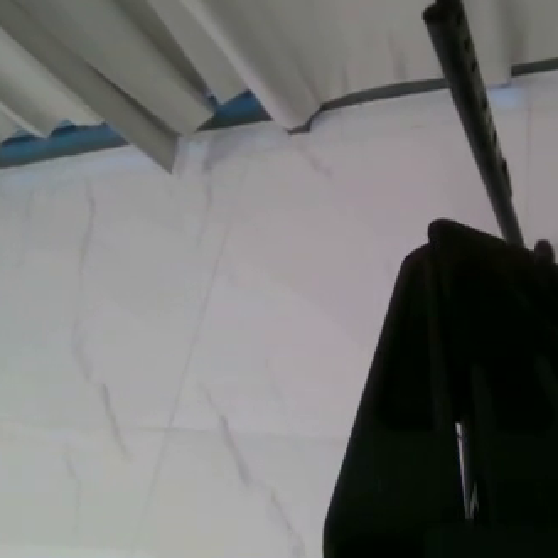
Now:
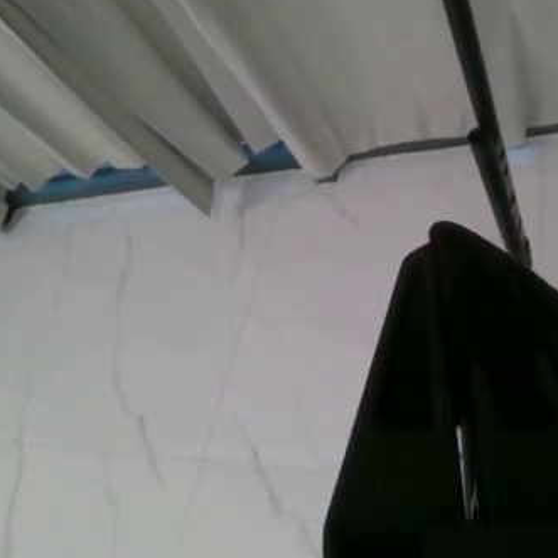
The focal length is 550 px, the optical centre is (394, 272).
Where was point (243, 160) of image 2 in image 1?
[209, 113]
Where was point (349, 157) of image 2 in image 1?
[322, 105]
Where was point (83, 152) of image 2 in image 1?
[41, 111]
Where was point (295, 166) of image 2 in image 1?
[265, 117]
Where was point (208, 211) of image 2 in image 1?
[170, 169]
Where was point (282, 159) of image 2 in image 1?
[250, 110]
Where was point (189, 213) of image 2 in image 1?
[152, 171]
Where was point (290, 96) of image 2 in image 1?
[253, 36]
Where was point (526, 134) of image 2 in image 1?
[511, 72]
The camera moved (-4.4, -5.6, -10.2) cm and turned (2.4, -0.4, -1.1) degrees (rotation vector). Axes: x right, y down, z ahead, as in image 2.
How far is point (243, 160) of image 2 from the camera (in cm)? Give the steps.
Same point in image 1: (209, 113)
Lens distortion: small
Corrected for the turn = (209, 113) rotated by (-2.4, 0.4, 1.1) degrees = (218, 135)
Disparity in x = 218 - 243 = -25 px
Pixels from centre = 218 - 394 = -176 px
Depth = (focal length * move right - pixels from centre * move ahead) / disparity = (550 * (-4.4) - (-176) * (-10.2)) / (-25) = (-2420 - 1795.2) / (-25) = -4215.2 / (-25) = 168.6 cm
